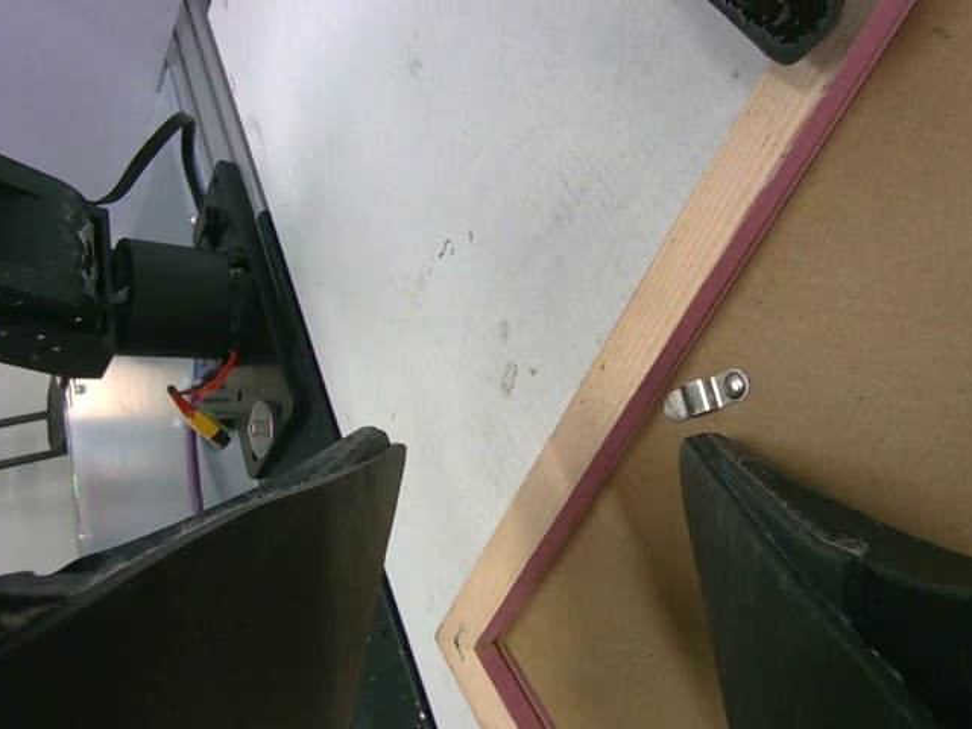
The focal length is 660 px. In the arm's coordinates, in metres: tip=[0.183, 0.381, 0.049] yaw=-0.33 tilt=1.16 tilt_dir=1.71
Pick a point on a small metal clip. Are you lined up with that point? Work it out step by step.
Small metal clip: pixel (706, 395)
Going straight down, the gripper lands at: (616, 441)
Gap right in the image ~ 0.025 m
Gap up in the image ~ 0.011 m
Image right, in the arm's axes = (cos(yaw), sin(yaw)) = (cos(-0.33), sin(-0.33)) = (0.946, -0.324)
Image up, in the arm's axes = (-sin(yaw), cos(yaw)) = (0.324, 0.946)
Move = gap right * image right + gap up * image up = 0.025 * (0.946, -0.324) + 0.011 * (0.324, 0.946) = (0.027, 0.002) m
Goal = tip + move = (0.183, 0.381) + (0.027, 0.002) = (0.210, 0.383) m
Length of the move = sqrt(0.027**2 + 0.002**2) = 0.027 m
Lined up (within 0.02 m)? 0.027 >= 0.02, so no
